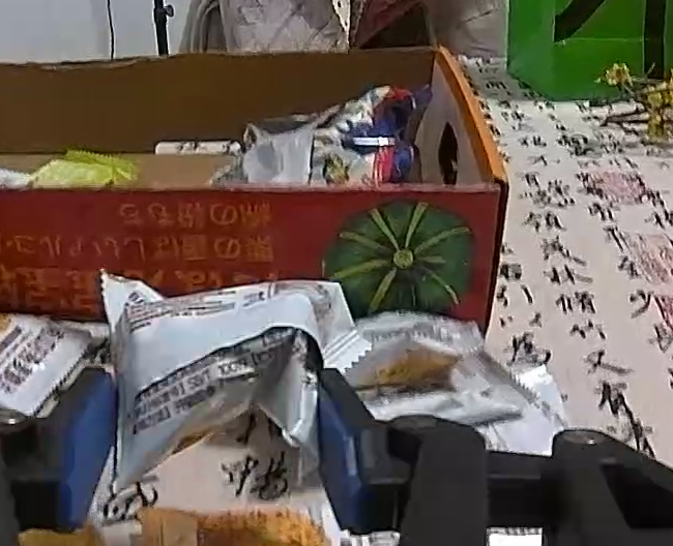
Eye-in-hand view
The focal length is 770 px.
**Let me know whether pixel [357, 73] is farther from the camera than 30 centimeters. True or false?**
true

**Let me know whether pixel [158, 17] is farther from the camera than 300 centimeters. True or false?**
false

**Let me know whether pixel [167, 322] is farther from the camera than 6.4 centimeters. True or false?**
true

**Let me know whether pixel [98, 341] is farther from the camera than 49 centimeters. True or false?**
false

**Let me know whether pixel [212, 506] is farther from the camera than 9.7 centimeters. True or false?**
true

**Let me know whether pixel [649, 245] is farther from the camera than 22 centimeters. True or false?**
true

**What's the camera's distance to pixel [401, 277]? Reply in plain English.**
Depth: 29.9 centimeters.

